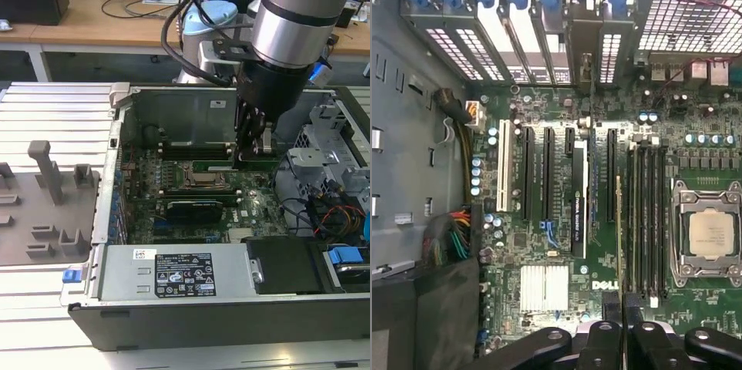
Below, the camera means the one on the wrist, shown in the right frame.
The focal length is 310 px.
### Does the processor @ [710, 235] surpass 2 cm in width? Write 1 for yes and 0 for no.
1

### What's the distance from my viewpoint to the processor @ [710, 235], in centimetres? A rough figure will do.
29 cm

